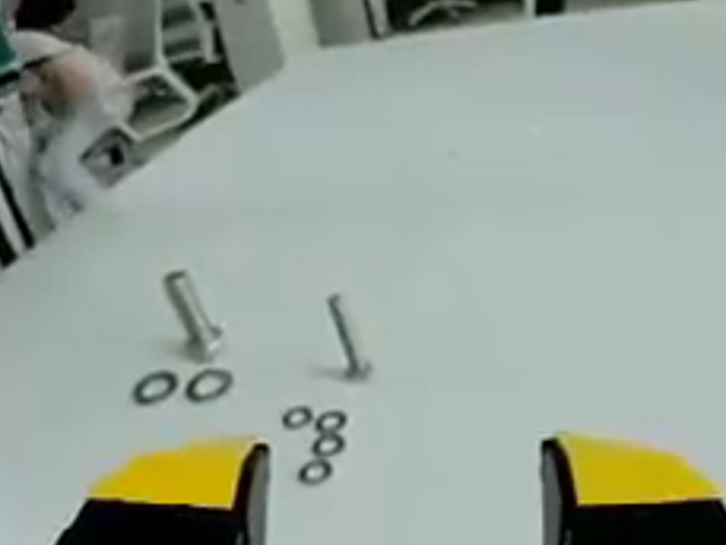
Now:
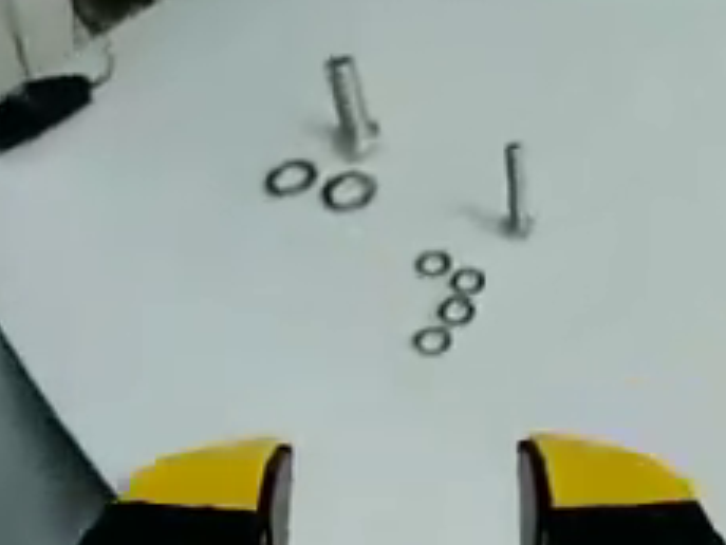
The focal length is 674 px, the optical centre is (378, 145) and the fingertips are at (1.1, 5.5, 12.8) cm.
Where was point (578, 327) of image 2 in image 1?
[435, 428]
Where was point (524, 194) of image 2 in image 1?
[357, 341]
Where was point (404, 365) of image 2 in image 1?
[298, 498]
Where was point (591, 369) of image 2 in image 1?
[457, 454]
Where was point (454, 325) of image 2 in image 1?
[330, 455]
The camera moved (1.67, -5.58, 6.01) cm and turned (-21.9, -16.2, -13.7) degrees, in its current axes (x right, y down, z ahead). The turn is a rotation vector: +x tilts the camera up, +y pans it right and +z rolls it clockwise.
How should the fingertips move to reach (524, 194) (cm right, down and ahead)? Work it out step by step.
In image 1: (357, 341)
Lens distortion: small
With the camera's turn undone = (357, 341) rotated by (21.9, 16.2, 13.7) degrees = (534, 93)
Shift in y = 93 - 194 = -101 px
Pixels from centre = 93 - 145 = -52 px
Depth = (focal length * move down - pixels from centre * move ahead) / shift = (674 * (-5.58) - (-52) * 6.01) / (-101) = (-3760.92 - (-312.52)) / (-101) = -3448.4 / (-101) = 34.1 cm
Right of the camera: about 7.6 cm
Down from the camera: about 2.6 cm
Offset = (right, down, depth) - fingertips = (7.6, 2.6, 34.1) - (1.1, 5.5, 12.8) = (6.5, -2.9, 21.3) cm
Between the fingers? no
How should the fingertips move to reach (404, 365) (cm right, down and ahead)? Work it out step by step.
In image 1: (298, 498)
Lens distortion: too large to triangulate
Depth by eye: about 31.2 cm
Right of the camera: about 1.2 cm
Down from the camera: about 10.6 cm
Offset = (right, down, depth) - fingertips = (1.2, 10.6, 31.2) - (1.1, 5.5, 12.8) = (0.1, 5.1, 18.4) cm
Between the fingers? no
